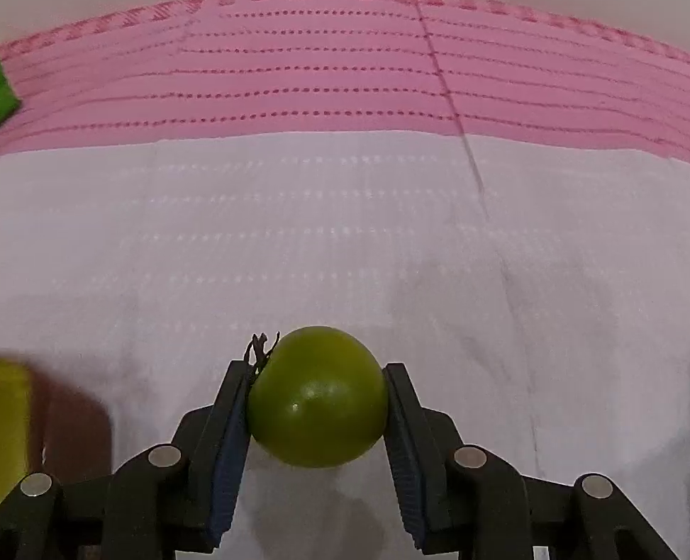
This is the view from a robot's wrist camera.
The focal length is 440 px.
Operator: Farther one, the pink-and-white cloth seen at (313,220) or pixel (586,463)?
Robot: the pink-and-white cloth seen at (313,220)
Operator: Estimate the distance that separates pixel (342,57) and pixel (586,463).
Robot: 23.7 cm
Operator: what depth is pixel (450,183) at
Robot: 19.0 cm
Operator: Roughly how far is pixel (9,197) from the pink-and-white cloth seen at (313,220) in the actual scene?
Robot: 16.6 cm
Operator: Estimate depth: pixel (573,461).
Robot: 13.7 cm
